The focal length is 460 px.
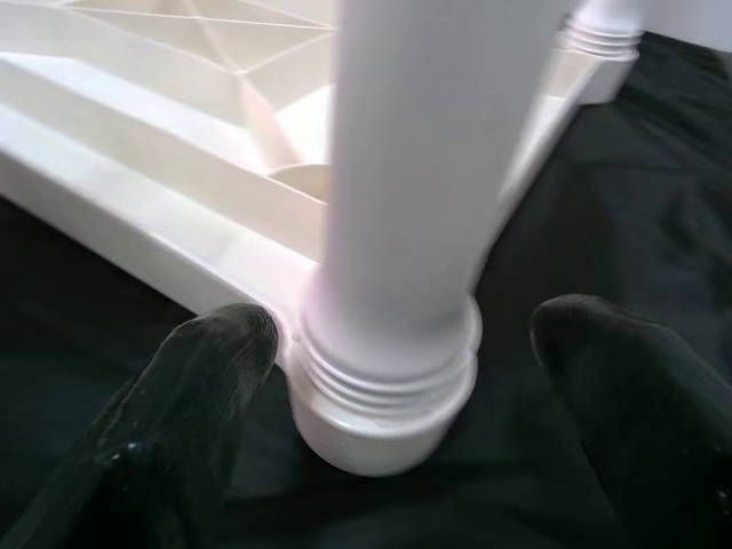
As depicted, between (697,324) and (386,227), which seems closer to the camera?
(386,227)

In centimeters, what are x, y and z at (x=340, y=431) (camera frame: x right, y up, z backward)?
(-0.6, -3.9, -10.9)

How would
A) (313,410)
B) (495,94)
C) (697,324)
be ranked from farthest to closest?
(697,324), (313,410), (495,94)

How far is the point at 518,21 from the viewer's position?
2.45 inches

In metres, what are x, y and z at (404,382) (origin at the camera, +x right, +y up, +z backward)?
(0.009, -0.025, -0.103)

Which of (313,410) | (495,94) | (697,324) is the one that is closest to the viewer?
(495,94)

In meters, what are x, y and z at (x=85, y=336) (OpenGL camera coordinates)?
(-0.091, -0.022, -0.150)

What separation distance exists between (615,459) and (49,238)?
0.644 feet

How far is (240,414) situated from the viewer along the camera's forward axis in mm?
76

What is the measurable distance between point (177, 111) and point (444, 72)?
23.5cm

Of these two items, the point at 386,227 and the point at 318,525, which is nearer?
the point at 386,227

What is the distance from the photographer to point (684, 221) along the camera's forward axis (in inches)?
8.63

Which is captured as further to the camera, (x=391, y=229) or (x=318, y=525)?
(x=318, y=525)

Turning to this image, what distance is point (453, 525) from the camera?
0.11m

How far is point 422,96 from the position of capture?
0.06m

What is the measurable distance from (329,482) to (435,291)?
6.3 cm

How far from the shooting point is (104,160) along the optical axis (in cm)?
20.4

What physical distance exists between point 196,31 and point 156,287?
0.661 feet

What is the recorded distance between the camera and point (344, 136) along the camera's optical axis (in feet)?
0.25

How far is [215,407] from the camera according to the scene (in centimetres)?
6.6

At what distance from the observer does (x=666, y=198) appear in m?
0.23

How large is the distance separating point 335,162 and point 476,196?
0.082 feet

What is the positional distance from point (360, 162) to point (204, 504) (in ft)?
0.18
